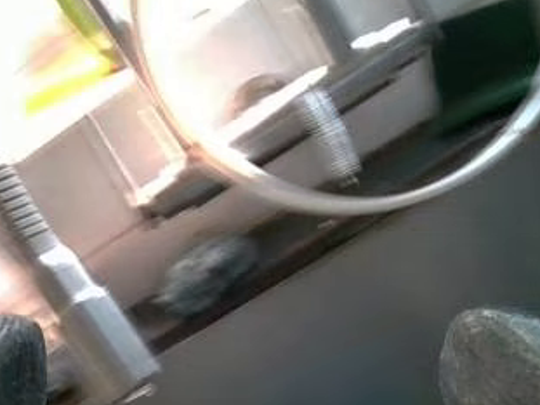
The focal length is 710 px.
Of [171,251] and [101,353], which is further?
[171,251]

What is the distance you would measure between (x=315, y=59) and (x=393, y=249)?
11.7 cm

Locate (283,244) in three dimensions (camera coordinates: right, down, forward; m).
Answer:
(0.008, 0.025, 0.413)

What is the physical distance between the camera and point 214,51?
0.414m

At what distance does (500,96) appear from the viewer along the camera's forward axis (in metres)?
0.413

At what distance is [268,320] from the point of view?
1.357 feet

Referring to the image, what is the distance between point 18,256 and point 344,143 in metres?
0.193

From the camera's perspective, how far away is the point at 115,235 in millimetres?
440

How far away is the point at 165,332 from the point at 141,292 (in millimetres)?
50

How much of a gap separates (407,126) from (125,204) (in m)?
0.182

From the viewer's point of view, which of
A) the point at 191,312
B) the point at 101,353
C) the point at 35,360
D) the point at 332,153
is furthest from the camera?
the point at 191,312

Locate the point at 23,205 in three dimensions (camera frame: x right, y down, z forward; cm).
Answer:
(-8.1, 0.1, 22.1)

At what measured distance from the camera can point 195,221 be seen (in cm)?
42.9

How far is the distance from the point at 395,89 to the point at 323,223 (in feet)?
0.308

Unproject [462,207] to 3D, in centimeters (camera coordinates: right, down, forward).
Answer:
(10.9, 0.4, 41.0)

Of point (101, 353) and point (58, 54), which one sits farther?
point (58, 54)

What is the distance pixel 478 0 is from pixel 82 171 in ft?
0.848

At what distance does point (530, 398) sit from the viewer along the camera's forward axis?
7.7cm

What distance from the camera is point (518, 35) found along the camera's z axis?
1.414 ft

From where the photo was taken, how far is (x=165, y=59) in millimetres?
398

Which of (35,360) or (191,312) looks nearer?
(35,360)

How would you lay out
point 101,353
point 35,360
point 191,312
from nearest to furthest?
point 35,360 → point 101,353 → point 191,312

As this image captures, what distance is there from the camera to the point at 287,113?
39.1 cm
